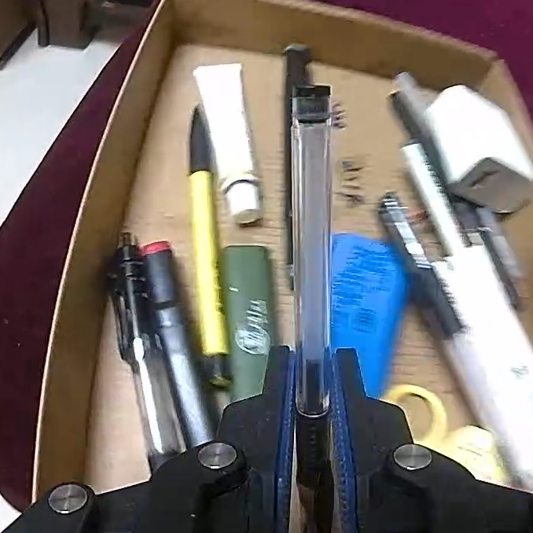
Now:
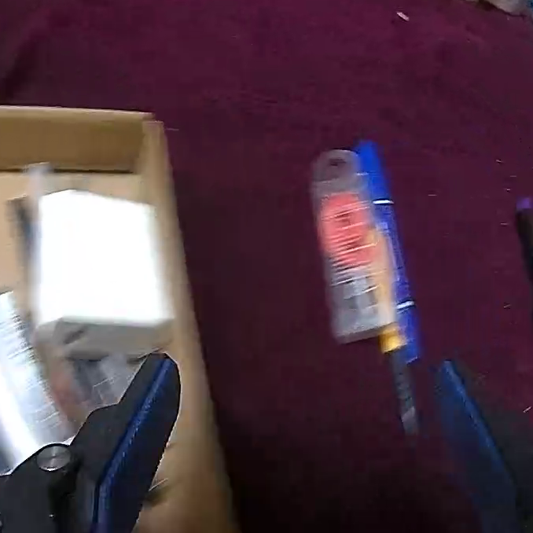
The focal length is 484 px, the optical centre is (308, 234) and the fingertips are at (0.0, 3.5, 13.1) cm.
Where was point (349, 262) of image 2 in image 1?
out of view
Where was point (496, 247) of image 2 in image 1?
out of view
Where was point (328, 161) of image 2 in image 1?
out of view
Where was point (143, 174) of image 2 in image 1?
[488, 94]
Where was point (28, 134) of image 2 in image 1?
[402, 47]
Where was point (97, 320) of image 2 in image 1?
[508, 165]
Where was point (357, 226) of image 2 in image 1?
out of view
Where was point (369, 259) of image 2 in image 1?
out of view
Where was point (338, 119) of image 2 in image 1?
out of view
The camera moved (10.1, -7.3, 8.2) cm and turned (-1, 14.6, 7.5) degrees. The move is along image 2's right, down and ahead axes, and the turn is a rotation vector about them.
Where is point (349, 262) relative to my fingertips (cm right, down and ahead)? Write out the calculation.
Same point in image 1: out of view, so can't triangulate
Estimated depth ≈ 24.0 cm
Right of the camera = (x − centre x) × depth / focal length = (349 − 308) × 24.0 / 484 = 2.0 cm
Down from the camera = (y − centre y) × depth / focal length = (262 − 234) × 24.0 / 484 = 1.4 cm
Offset = (right, down, depth) − fingertips = (2.0, 1.4, 24.0) − (0.0, 3.5, 13.1) = (2.0, -2.1, 10.9) cm
Is that point where the fingertips would close? no
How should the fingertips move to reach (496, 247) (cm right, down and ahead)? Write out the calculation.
Same point in image 1: out of view, so can't triangulate
Estimated depth ≈ 30.1 cm
Right of the camera ≈ 12.4 cm
Down from the camera ≈ 0.8 cm
Offset = (right, down, depth) − fingertips = (12.4, 0.8, 30.1) − (0.0, 3.5, 13.1) = (12.4, -2.7, 17.0) cm
Is that point where the fingertips would close? no
